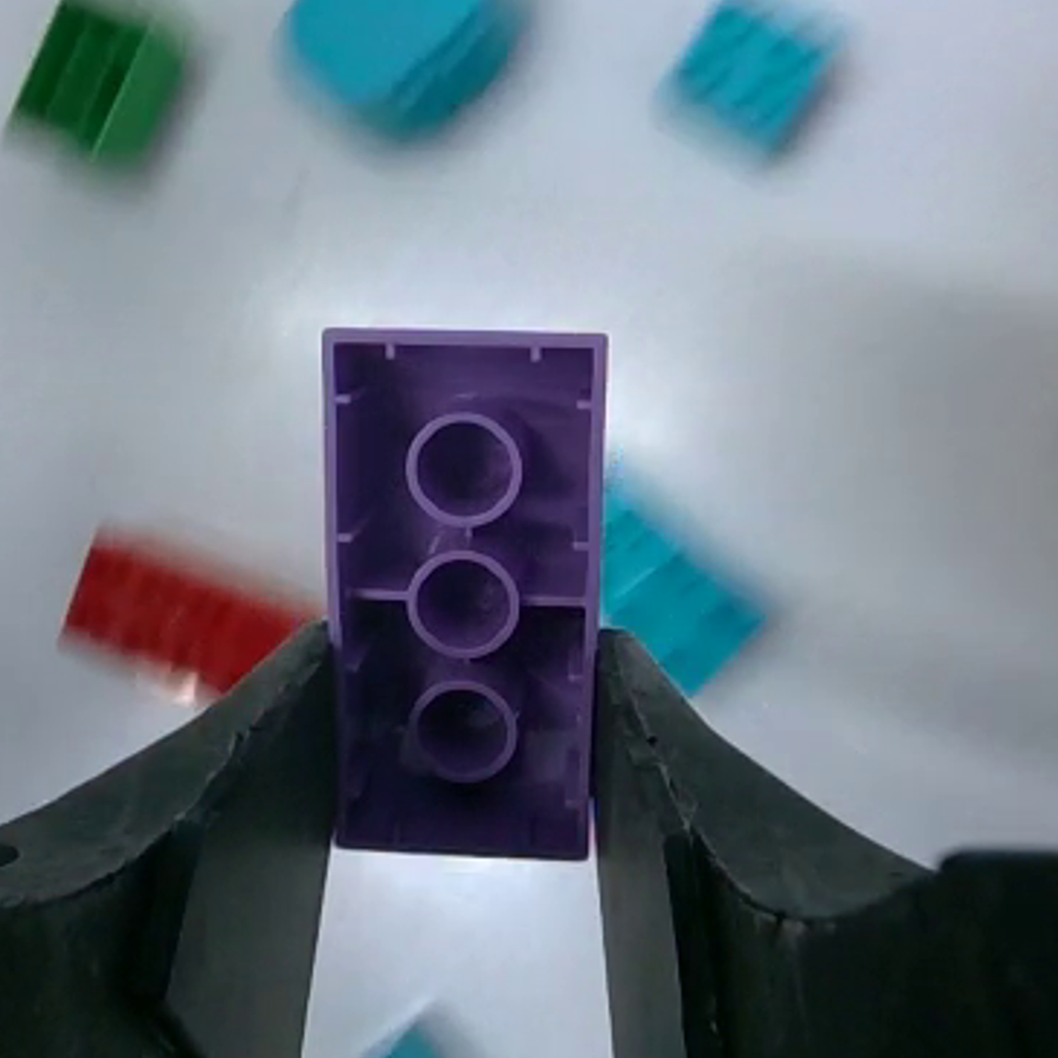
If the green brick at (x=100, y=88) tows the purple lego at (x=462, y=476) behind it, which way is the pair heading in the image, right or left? left
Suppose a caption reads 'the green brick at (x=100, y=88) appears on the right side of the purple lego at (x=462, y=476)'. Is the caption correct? no
